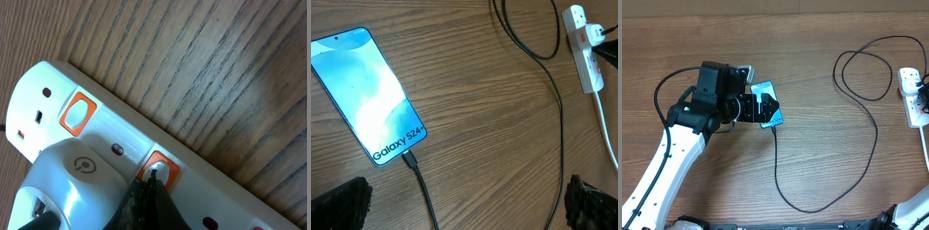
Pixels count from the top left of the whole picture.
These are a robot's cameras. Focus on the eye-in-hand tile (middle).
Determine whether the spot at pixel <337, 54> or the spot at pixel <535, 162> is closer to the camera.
the spot at pixel <337, 54>
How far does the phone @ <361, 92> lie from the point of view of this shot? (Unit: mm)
~247 millimetres
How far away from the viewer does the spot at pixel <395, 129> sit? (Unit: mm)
~261 millimetres
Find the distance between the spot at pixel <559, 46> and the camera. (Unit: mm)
~462 millimetres
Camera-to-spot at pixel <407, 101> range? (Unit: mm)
~272 millimetres
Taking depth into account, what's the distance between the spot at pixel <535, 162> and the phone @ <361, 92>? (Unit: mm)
~310 millimetres
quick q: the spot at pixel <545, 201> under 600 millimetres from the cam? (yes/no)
yes
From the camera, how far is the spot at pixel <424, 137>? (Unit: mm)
~277 millimetres
